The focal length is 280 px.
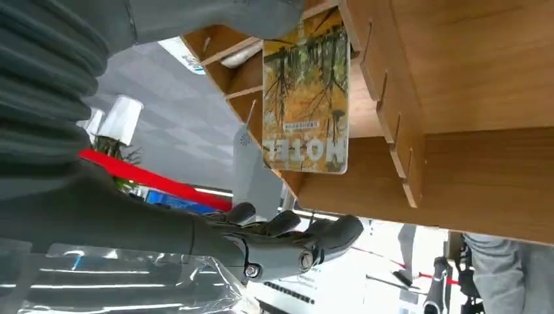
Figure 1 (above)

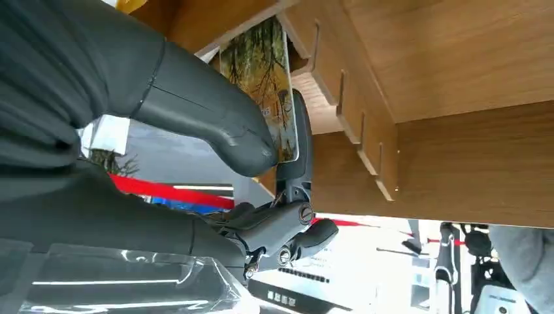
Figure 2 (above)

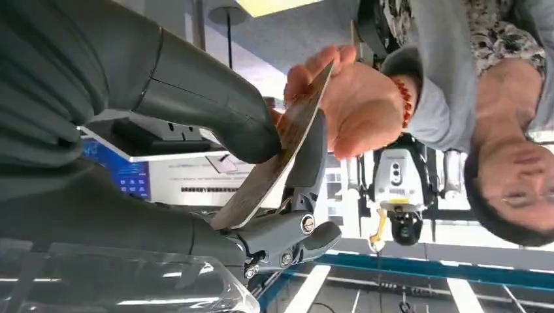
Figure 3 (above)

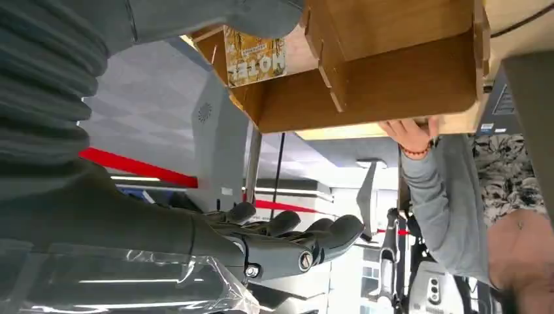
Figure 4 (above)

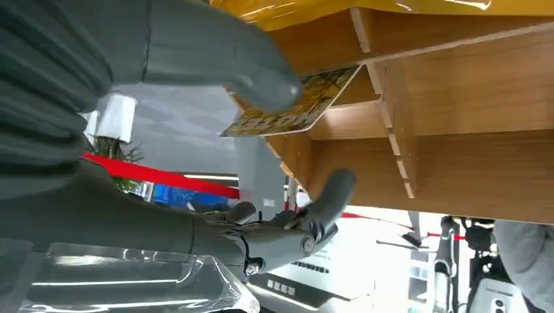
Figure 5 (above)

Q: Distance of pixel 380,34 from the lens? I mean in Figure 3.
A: About 90.9 centimetres.
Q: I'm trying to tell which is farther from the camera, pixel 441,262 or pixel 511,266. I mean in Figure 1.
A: Pixel 441,262.
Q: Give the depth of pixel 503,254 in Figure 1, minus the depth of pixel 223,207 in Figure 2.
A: -53.9 centimetres.
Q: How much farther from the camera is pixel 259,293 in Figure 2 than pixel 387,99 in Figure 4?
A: 559.9 centimetres.
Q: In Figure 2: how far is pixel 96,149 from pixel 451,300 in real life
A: About 296.0 centimetres.
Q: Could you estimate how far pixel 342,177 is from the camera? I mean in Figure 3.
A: About 561.9 centimetres.
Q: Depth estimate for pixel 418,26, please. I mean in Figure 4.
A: About 22.5 centimetres.
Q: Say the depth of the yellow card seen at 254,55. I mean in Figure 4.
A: About 20.2 centimetres.
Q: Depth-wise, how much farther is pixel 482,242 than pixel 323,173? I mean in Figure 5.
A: About 121.4 centimetres.
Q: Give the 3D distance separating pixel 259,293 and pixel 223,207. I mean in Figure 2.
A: About 533.2 centimetres.
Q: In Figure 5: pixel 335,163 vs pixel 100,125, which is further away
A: Pixel 100,125.
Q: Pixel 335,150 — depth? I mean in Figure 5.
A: About 27.5 centimetres.
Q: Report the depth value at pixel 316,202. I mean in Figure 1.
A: About 23.2 centimetres.
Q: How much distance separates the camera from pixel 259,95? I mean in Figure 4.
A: About 31.7 centimetres.
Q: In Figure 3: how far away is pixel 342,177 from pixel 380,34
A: About 487.4 centimetres.
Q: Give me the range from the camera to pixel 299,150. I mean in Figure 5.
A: About 27.1 centimetres.
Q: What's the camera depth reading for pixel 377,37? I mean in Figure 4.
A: About 24.2 centimetres.
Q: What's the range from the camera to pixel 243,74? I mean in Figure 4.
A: About 20.9 centimetres.
